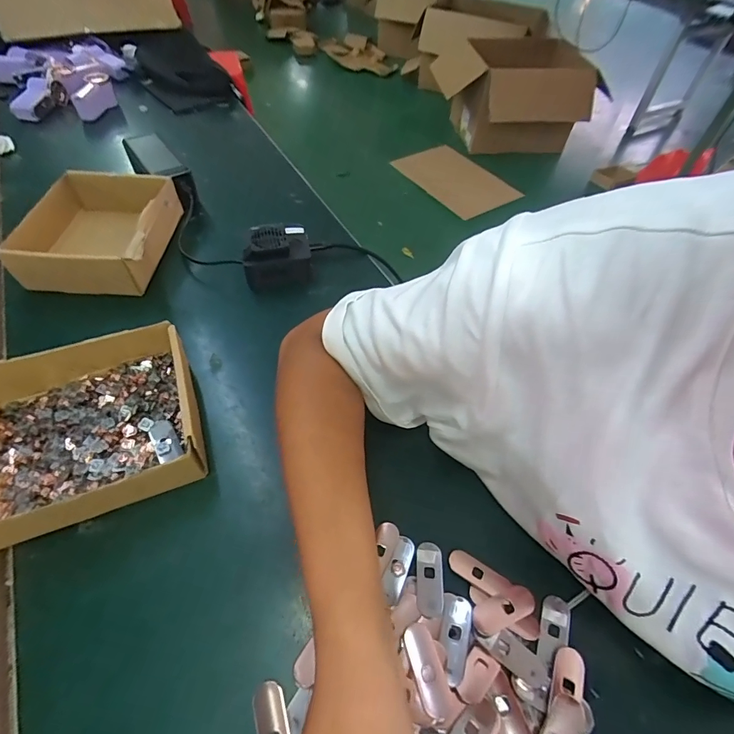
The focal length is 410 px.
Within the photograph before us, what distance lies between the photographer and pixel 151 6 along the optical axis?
85.2cm

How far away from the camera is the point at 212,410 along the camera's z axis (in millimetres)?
374

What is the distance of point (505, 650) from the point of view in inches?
10.45

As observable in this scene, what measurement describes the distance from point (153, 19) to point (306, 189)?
66.1 centimetres

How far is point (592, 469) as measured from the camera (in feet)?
0.768

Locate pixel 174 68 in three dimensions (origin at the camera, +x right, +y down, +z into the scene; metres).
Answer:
(-0.381, -0.594, 0.806)

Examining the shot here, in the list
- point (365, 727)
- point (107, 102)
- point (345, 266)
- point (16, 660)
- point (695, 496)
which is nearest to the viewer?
point (365, 727)

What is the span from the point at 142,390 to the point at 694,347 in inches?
15.32

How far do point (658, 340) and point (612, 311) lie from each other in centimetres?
2.3

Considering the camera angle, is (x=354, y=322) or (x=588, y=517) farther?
(x=354, y=322)

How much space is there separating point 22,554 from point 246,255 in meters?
0.324

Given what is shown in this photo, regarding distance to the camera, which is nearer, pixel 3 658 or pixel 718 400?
pixel 718 400

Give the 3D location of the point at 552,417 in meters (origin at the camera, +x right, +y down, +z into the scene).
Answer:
(0.109, 0.030, 0.238)

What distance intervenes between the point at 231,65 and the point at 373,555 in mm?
2002

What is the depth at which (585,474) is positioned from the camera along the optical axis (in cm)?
23.9

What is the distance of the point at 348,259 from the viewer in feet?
1.670

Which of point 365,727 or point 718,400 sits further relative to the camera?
point 718,400

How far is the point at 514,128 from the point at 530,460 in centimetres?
260.6

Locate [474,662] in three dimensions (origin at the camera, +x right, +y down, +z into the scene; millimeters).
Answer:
(69, 190, 261)

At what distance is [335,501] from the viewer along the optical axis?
248 millimetres

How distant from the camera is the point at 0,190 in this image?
55.6 cm

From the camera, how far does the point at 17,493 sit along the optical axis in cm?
31.2

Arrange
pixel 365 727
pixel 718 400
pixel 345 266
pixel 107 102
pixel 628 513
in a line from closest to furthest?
pixel 365 727, pixel 718 400, pixel 628 513, pixel 345 266, pixel 107 102
